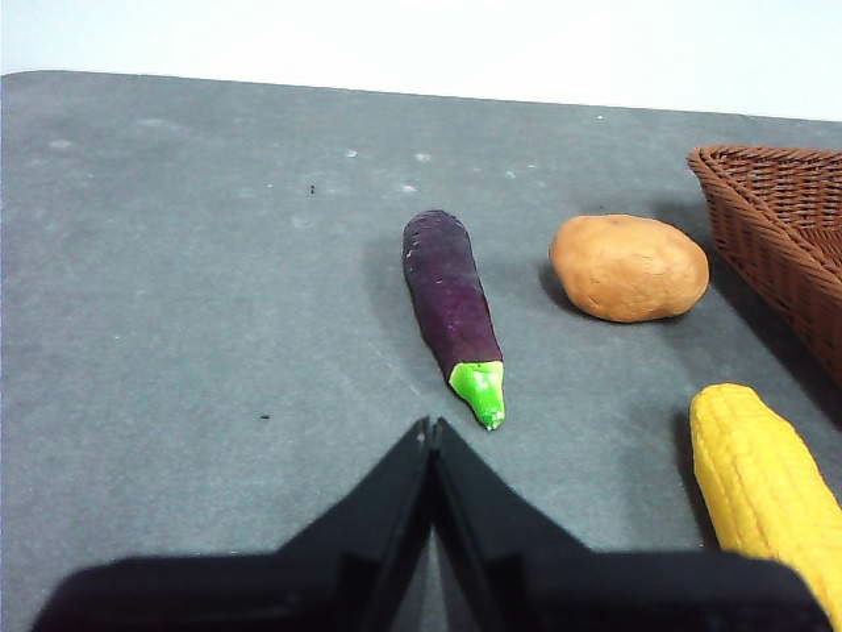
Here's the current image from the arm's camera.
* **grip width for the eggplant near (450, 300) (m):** 0.038
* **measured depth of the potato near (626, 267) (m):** 0.332
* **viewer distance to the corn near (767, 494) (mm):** 217
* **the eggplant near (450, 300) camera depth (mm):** 310
